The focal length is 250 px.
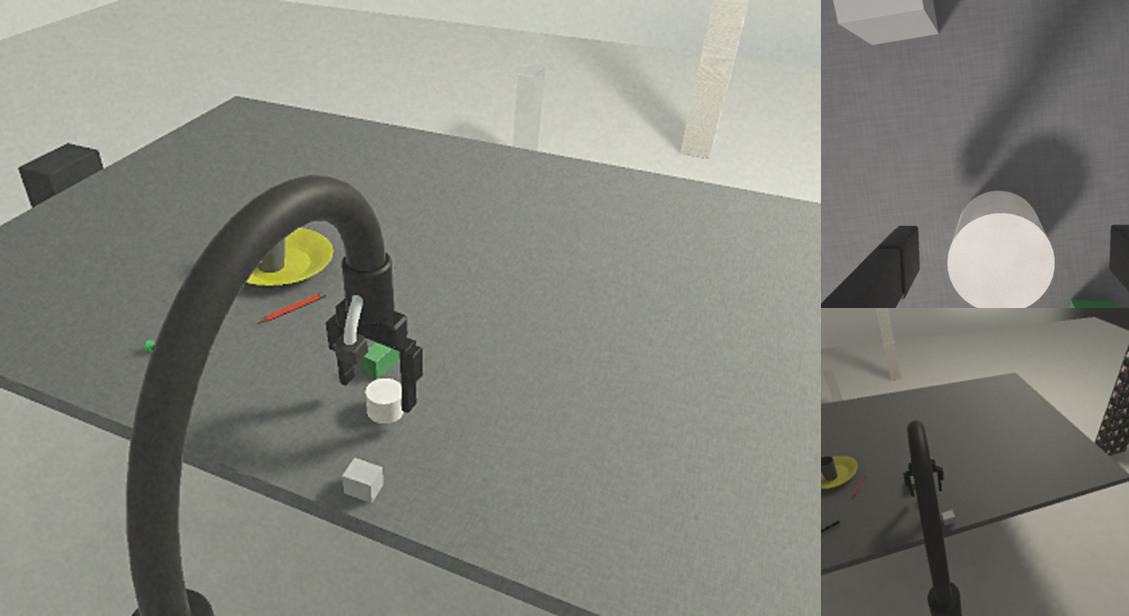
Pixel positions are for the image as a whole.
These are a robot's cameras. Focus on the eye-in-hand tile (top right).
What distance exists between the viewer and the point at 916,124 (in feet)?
0.498

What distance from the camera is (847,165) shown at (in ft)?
0.518

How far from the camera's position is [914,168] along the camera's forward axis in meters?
0.155

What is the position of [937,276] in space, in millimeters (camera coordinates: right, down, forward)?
(-24, 79, 164)

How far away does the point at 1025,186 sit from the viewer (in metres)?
0.153

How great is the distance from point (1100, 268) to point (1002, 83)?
0.130 metres

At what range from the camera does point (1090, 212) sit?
15.2cm

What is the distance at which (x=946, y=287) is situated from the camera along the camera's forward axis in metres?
0.165

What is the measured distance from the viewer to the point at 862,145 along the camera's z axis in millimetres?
155

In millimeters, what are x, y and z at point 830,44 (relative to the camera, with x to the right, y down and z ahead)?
(-82, -62, 149)

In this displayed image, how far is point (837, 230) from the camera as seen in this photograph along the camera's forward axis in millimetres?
164

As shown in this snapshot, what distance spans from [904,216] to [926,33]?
108 mm

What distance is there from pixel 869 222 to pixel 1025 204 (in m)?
0.098
